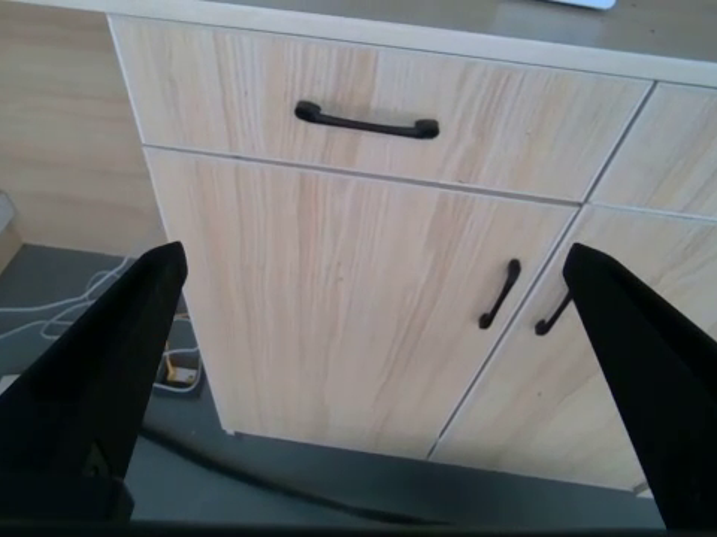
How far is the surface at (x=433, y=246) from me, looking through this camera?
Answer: 57.1 cm.
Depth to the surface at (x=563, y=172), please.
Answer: 47.9 cm.
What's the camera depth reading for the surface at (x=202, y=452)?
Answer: 110.0 cm.
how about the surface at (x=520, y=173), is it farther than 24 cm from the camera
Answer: Yes.
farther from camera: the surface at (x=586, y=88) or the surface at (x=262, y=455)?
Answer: The surface at (x=262, y=455).
